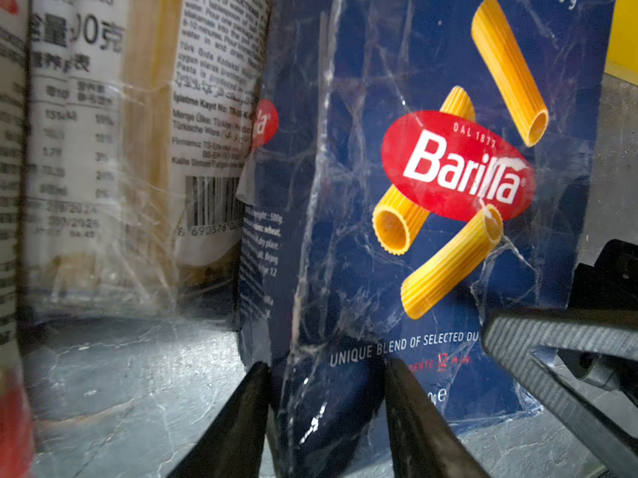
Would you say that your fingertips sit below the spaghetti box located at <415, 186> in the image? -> Yes.
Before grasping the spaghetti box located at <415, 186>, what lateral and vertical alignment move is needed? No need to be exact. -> 1 in right / 2 in up.
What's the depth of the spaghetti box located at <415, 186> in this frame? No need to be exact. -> 4 in.
